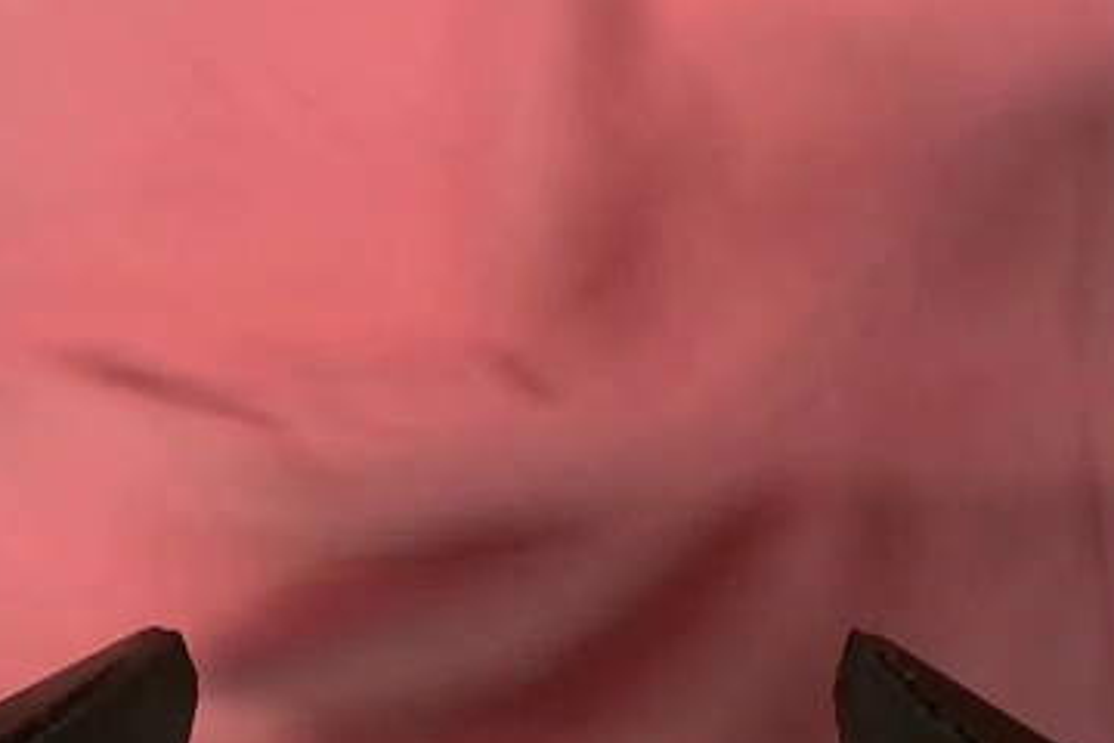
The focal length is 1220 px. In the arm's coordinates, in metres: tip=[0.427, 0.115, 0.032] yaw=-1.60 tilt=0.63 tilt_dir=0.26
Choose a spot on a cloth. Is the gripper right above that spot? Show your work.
Cloth: at (496, 249)
Going straight down, the gripper lands at: (544, 615)
Error right in the picture ≈ -0.006 m
Error up in the picture ≈ 0.049 m
Picture right, in the arm's axes = (cos(yaw), sin(yaw)) = (cos(-1.60), sin(-1.60)) = (-0.029, -1.000)
Picture up, in the arm's axes = (-sin(yaw), cos(yaw)) = (1.000, -0.029)
Move = error right * picture right + error up * picture up = -0.006 * (-0.029, -1.000) + 0.049 * (1.000, -0.029) = (0.049, 0.005) m
Target = tip + move = (0.427, 0.115) + (0.049, 0.005) = (0.476, 0.120) m
Distance to move = sqrt(0.049^2 + 0.005^2) = 0.049 m
Lined up (within 0.02 m)? 0.049 >= 0.02, so no
